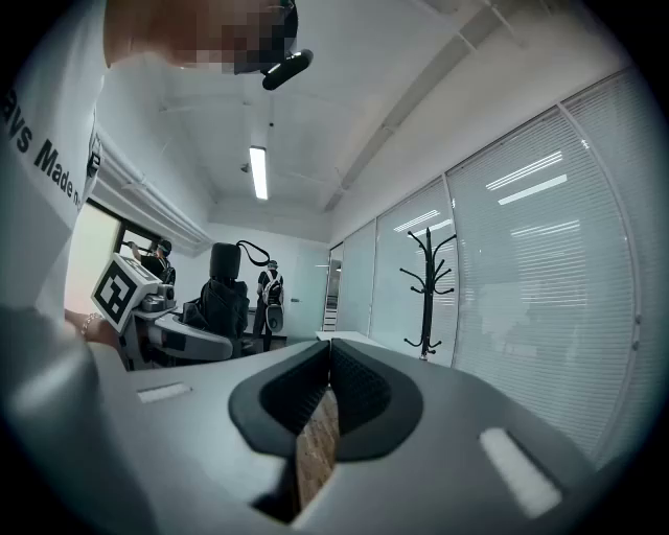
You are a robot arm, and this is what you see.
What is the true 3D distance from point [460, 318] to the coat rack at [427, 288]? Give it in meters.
0.508 meters
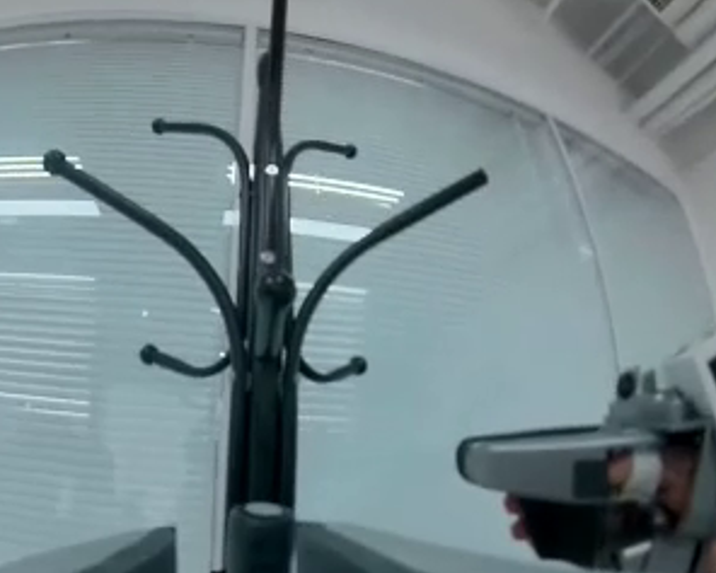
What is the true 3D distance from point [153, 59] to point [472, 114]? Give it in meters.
1.134 meters
